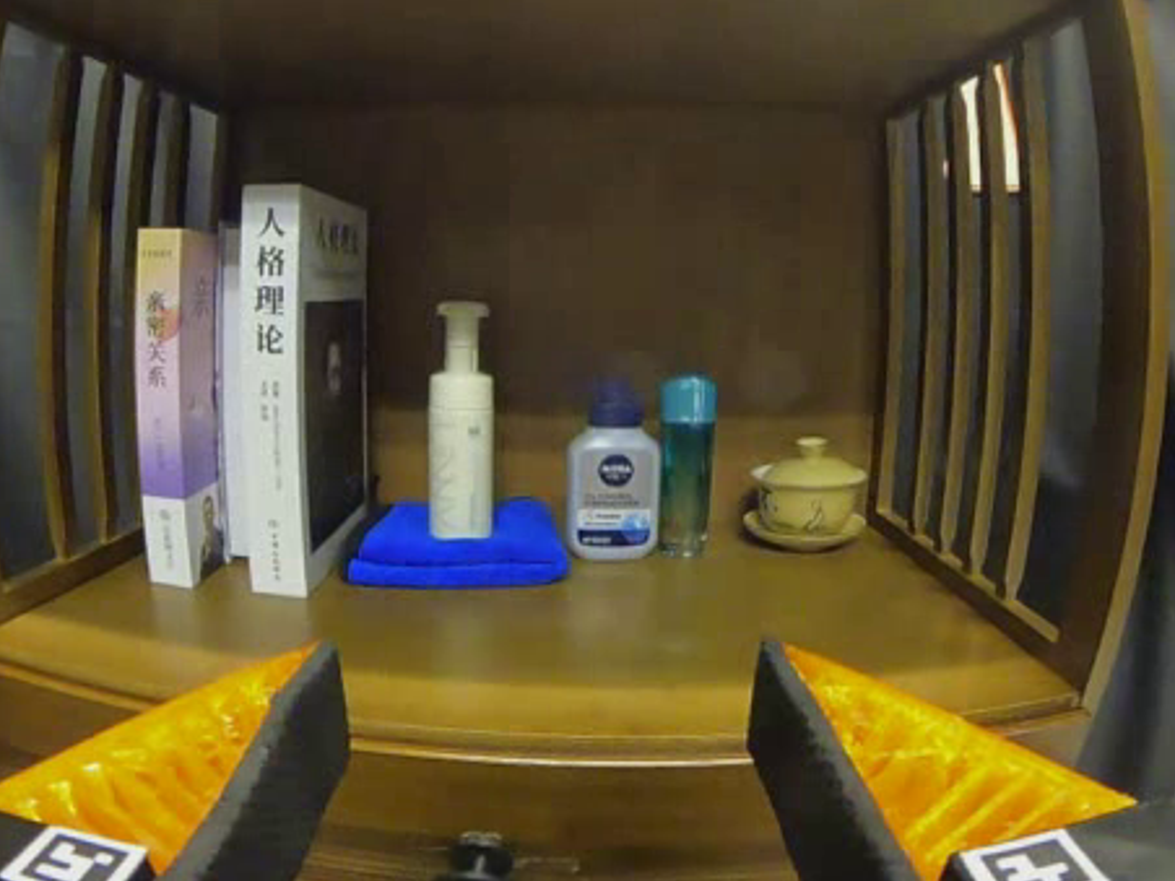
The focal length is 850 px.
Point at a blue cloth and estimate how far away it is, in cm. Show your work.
Pixel: (396, 557)
Edges: (360, 543), (560, 543)
Span in pixels = 560 − 360 = 200 px
Physical span ≈ 12.1 cm
Distance = focal length × physical span ÷ span in pixels = 850 × 12.1 ÷ 200 = 51.4 cm
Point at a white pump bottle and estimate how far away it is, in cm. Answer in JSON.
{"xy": [464, 388], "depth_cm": 54.5}
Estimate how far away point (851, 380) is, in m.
0.63
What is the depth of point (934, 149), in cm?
54.2
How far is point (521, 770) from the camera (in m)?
0.29
